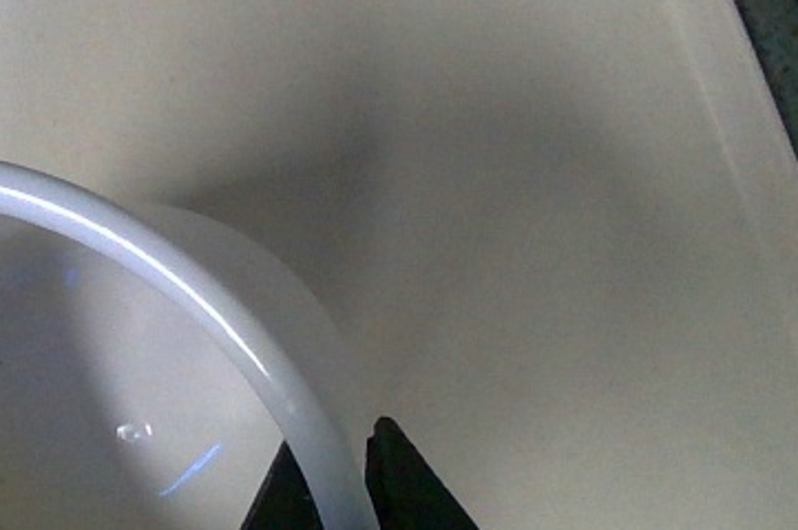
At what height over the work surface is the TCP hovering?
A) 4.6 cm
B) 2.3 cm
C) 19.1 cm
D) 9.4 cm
D) 9.4 cm
